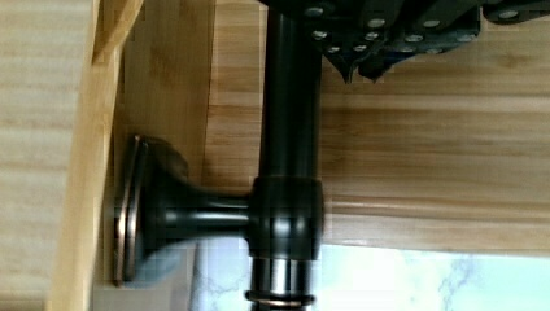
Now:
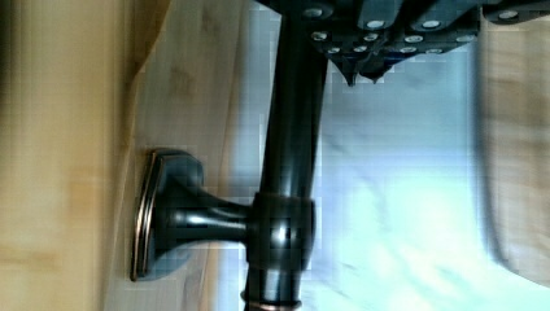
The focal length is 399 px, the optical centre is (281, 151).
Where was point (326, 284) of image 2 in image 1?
out of view
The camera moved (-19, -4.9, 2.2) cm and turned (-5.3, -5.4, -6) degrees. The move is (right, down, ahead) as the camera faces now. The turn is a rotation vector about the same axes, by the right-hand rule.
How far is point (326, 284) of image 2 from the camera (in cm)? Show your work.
In image 1: out of view, so can't triangulate
Estimated depth ≈ 21.8 cm
